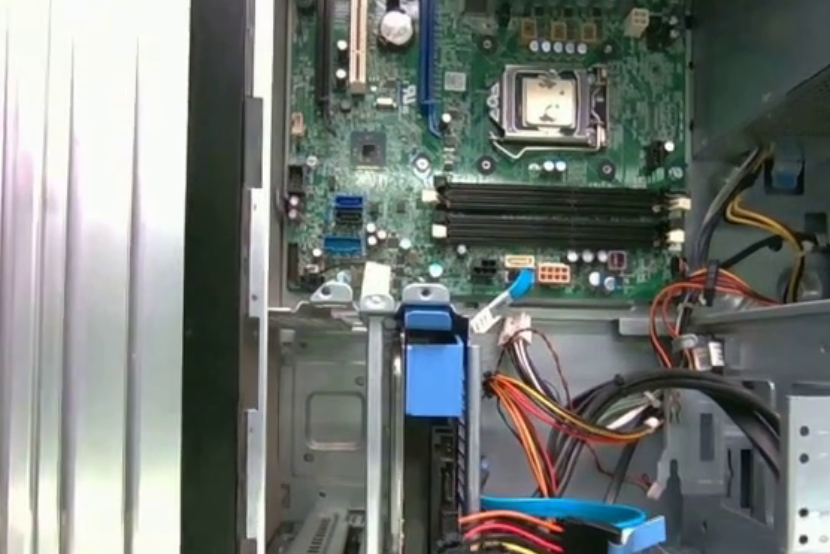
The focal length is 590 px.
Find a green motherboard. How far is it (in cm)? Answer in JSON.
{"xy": [470, 117], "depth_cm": 35.8}
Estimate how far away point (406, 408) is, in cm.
21.5
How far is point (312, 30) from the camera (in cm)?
35.2
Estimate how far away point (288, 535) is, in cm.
33.5
